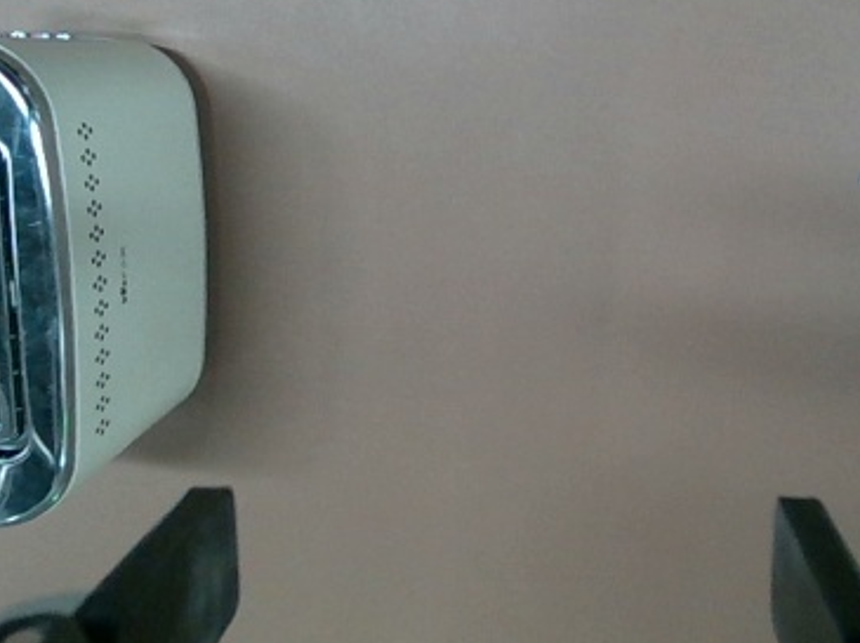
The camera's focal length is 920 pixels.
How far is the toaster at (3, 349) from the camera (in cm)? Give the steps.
Real size ≈ 25.6 cm
Edges: (3, 31), (3, 524)
Size in the image = 524 - 31 = 493 px
Depth = focal length × real size / size in the image = 920 × 25.6 / 493 = 47.8 cm
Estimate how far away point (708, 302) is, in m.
0.603
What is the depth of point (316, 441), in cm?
63.2
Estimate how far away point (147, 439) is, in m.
0.639
